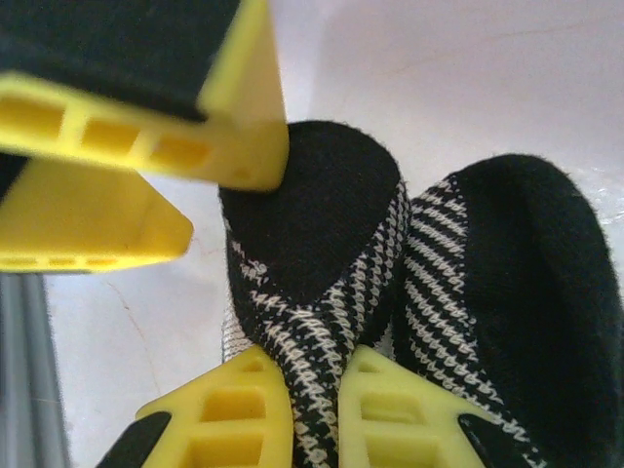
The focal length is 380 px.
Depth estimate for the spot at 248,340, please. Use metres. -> 0.086
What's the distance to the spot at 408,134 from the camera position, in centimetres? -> 14.3
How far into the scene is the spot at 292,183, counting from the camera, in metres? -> 0.090
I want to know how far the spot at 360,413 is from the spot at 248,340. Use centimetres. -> 3.2
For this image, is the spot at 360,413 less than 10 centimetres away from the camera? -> yes
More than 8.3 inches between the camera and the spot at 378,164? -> no
